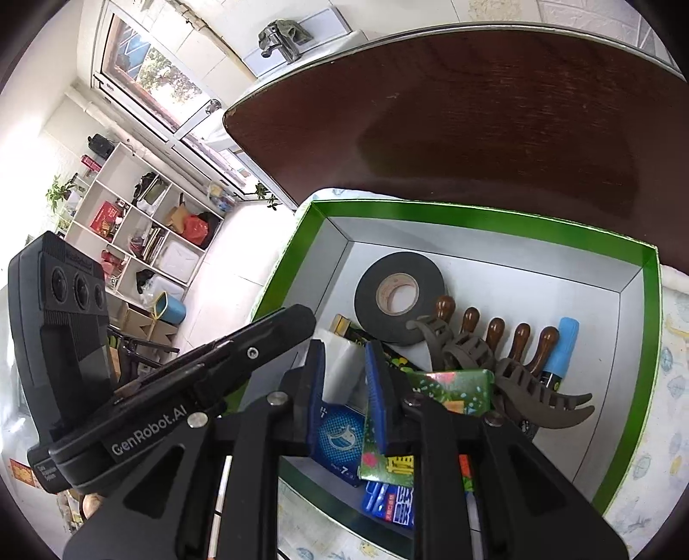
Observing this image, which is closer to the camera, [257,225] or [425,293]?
[425,293]

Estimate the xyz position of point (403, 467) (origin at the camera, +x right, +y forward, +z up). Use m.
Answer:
(0.023, 0.089, -0.077)

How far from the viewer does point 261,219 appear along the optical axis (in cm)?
147.7

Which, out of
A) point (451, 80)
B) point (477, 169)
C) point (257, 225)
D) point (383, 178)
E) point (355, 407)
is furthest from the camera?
point (257, 225)

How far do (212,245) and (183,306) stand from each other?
0.484 meters

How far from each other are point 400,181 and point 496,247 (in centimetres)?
9.1

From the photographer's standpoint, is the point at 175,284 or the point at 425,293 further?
the point at 175,284

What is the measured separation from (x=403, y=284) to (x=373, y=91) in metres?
0.138

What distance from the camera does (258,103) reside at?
168 millimetres

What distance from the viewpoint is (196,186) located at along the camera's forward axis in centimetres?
157.0

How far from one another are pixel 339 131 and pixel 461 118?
0.298 ft

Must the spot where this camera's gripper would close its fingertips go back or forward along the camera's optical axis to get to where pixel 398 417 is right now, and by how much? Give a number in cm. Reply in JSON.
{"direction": "back", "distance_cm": 5.5}

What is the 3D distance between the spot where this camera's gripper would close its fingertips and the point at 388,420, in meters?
0.058

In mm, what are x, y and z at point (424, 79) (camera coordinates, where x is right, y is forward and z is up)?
(40, 101, 104)

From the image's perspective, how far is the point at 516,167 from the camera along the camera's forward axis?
0.122m

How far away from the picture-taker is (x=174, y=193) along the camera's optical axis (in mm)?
1480

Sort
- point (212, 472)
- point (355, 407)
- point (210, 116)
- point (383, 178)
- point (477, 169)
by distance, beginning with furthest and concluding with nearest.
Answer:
point (210, 116) > point (383, 178) > point (355, 407) > point (477, 169) > point (212, 472)

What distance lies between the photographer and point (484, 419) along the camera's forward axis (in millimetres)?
66

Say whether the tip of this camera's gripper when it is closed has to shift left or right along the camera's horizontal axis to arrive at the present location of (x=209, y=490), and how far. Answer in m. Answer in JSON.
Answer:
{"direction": "left", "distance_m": 0.039}

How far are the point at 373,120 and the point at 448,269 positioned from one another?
120 millimetres

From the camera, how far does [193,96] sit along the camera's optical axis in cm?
89.0

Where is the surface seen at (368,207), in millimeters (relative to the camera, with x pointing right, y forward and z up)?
(15, 185, 54)

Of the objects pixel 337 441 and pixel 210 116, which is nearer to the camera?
pixel 337 441

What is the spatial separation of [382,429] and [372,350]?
0.146 ft

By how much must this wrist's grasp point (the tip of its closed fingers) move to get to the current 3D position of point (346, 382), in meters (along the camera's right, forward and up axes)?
(-0.002, 0.035, -0.029)

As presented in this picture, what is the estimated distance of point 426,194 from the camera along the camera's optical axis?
19.5 centimetres

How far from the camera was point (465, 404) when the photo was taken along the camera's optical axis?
0.091m
